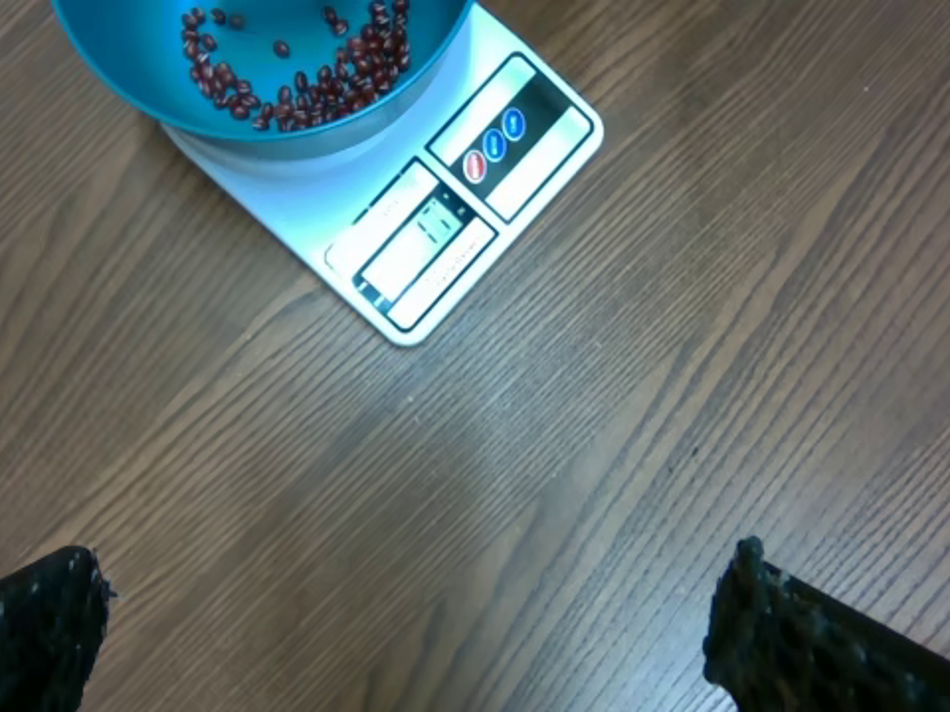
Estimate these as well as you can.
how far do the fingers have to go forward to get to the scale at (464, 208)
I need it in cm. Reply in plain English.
Counting only the direction the gripper points, the scale at (464, 208) is ahead of the jaw tips by 24.3 cm.

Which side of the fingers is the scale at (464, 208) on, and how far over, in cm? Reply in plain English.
The horizontal offset in the image from the tool tip to the scale at (464, 208) is 2.2 cm to the right.

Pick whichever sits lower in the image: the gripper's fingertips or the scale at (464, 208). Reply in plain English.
The gripper's fingertips are lower in the image.

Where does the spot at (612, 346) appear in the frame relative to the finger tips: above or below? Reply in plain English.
In the frame, the spot at (612, 346) is above the finger tips.

